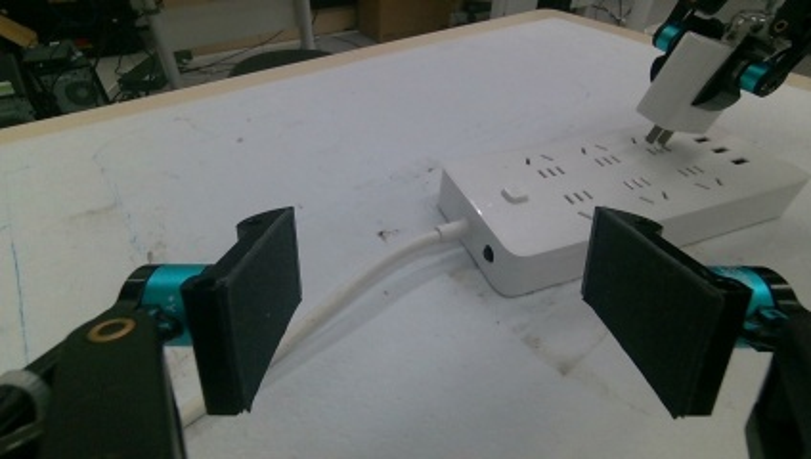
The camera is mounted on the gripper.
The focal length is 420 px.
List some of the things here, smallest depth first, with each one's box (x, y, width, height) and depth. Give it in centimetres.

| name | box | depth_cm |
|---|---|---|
| white power strip | [440, 126, 369, 170] | 21.6 |
| black stool | [228, 50, 101, 26] | 103.6 |
| black computer tower | [23, 42, 86, 73] | 123.4 |

